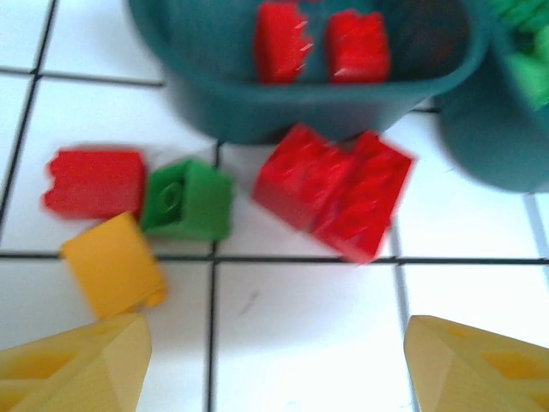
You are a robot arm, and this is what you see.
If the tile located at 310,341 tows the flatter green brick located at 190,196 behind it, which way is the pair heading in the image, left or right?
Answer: right
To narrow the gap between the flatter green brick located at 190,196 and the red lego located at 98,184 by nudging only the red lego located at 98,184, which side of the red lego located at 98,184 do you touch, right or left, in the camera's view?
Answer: left
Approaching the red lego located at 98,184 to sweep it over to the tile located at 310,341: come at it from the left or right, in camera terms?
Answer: left
